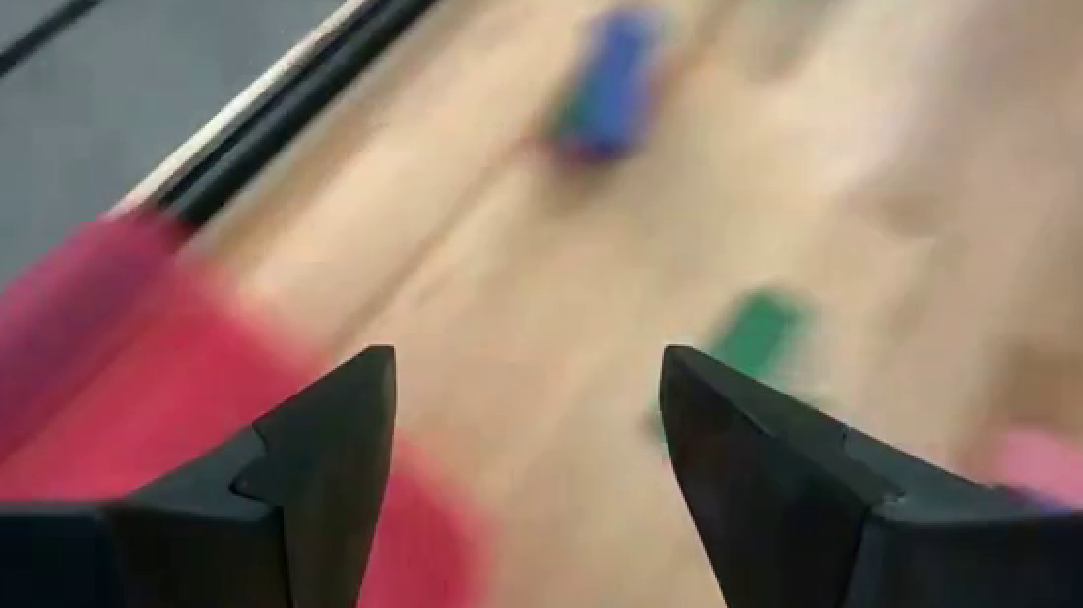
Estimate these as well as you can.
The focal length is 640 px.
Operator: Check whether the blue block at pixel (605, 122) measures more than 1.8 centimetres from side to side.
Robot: Yes.
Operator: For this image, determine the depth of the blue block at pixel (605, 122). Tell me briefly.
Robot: The distance from the camera to the blue block at pixel (605, 122) is 26.7 centimetres.
